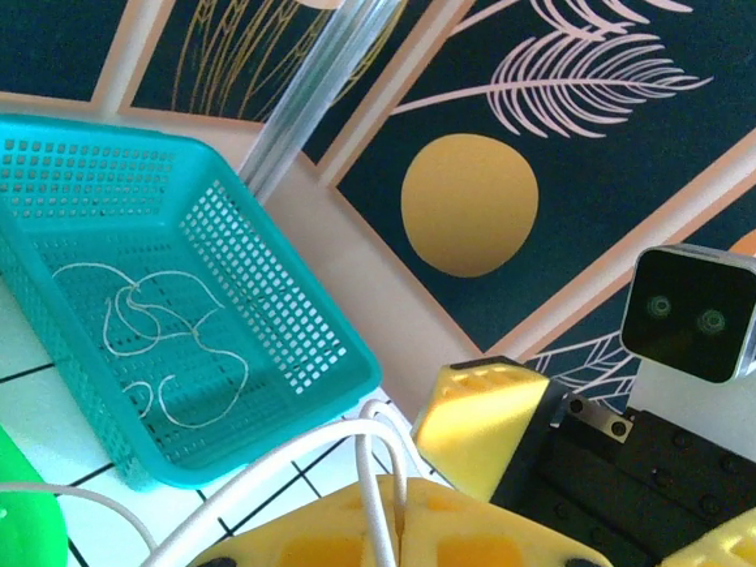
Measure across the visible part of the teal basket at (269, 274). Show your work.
Real size ≈ 25.4 cm
Opposite edges: (37, 334), (259, 203)
Apparent size = sqrt((259 - 37)^2 + (334 - 203)^2) = 258 px
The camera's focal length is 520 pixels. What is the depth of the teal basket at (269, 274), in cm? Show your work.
Distance from the camera = focal length * real size / apparent size = 520 * 25.4 / 258 = 51.2 cm
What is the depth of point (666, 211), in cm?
54.1
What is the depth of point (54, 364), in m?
0.423
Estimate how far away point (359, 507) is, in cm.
7.9
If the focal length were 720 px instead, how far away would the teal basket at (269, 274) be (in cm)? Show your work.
Distance from the camera = focal length * real size / apparent size = 720 * 25.4 / 258 = 70.9 cm
